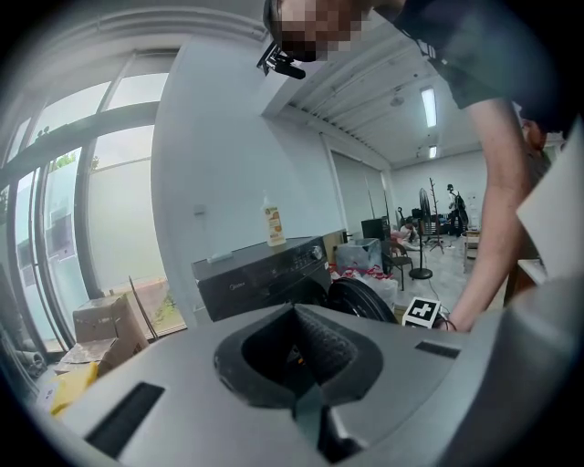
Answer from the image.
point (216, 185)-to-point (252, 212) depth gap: 19 centimetres
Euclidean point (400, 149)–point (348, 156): 232 centimetres
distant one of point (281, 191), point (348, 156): point (348, 156)
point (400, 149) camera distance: 325 centimetres
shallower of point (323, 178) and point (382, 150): point (323, 178)
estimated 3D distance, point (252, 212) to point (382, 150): 446 centimetres
